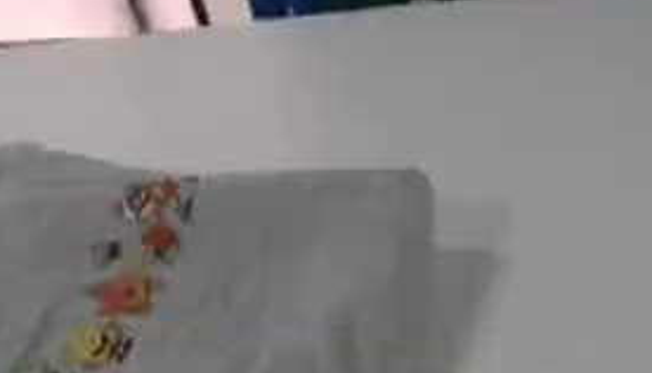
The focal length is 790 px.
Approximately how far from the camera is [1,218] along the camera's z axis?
34.4 cm

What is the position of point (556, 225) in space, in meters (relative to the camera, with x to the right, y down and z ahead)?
(0.088, 0.015, 0.298)

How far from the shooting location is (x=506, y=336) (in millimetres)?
257

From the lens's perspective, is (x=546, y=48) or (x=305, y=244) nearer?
(x=305, y=244)

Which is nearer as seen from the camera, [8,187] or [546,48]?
[8,187]

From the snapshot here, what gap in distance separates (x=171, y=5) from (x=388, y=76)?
194.4cm

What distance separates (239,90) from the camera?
0.462 m

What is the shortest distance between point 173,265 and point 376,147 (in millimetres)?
123

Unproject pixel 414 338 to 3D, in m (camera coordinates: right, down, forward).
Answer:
(0.029, 0.051, 0.255)

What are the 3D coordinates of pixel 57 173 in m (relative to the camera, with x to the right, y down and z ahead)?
(-0.126, -0.006, 0.371)

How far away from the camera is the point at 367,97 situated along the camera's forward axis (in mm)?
417

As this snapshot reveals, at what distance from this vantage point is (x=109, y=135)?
454mm

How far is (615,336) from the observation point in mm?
246

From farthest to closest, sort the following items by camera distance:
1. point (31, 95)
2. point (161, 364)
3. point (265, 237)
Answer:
point (31, 95) > point (265, 237) > point (161, 364)

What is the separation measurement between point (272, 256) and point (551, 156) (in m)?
0.132

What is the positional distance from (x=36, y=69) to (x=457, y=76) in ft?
1.047

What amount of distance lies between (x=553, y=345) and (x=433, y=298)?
48 millimetres

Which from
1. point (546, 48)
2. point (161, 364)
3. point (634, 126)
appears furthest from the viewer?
point (546, 48)

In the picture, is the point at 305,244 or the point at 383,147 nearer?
the point at 305,244

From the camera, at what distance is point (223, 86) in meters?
0.470

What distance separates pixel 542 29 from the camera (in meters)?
0.432

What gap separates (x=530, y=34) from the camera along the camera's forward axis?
43.2 cm

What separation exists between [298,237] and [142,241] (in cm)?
6.5
